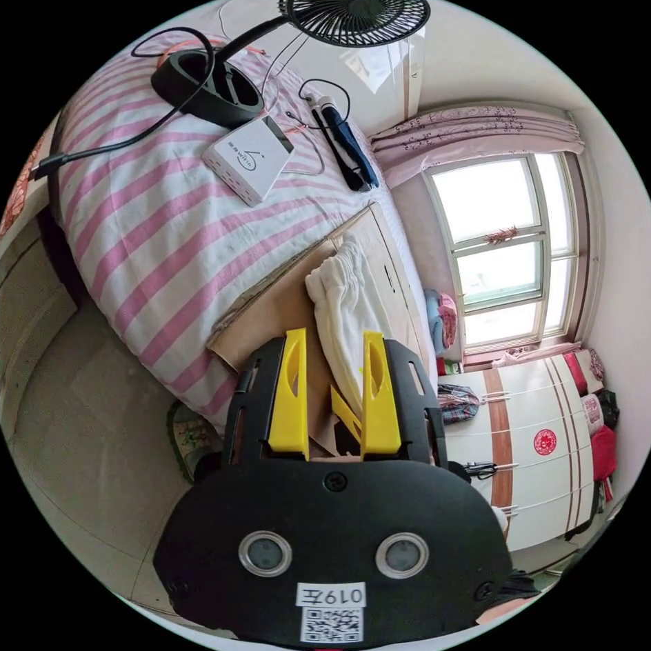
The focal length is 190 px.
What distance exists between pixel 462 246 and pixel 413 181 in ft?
4.606

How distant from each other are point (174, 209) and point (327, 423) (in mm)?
352

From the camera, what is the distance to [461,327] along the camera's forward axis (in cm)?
333.7

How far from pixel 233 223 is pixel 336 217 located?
379 mm

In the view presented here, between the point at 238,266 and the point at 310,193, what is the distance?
1.085 ft

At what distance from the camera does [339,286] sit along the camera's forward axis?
0.274 metres

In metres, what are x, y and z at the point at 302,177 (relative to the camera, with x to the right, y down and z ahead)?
(-0.058, -0.365, 0.401)

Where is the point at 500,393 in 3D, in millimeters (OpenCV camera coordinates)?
(3315, 1255, 2638)

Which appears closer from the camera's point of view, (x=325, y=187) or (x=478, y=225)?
(x=325, y=187)

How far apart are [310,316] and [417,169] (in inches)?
109.21

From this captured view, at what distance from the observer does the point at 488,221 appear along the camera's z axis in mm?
2228

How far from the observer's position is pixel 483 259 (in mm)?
2656

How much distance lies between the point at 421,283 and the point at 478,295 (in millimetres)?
1403

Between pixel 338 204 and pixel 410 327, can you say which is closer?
pixel 338 204

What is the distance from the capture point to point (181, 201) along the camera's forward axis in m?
0.152

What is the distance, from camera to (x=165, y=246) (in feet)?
0.494

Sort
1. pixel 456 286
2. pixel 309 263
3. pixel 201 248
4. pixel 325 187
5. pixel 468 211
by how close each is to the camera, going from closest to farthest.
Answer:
1. pixel 201 248
2. pixel 309 263
3. pixel 325 187
4. pixel 468 211
5. pixel 456 286

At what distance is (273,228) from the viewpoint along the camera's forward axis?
0.941ft

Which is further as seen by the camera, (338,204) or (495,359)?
(495,359)

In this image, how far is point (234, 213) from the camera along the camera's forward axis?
0.220 metres

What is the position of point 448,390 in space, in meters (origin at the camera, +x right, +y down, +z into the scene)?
(2.252, 1.175, 3.014)

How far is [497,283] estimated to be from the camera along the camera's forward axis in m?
2.812

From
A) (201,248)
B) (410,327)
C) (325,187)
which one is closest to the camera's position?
(201,248)
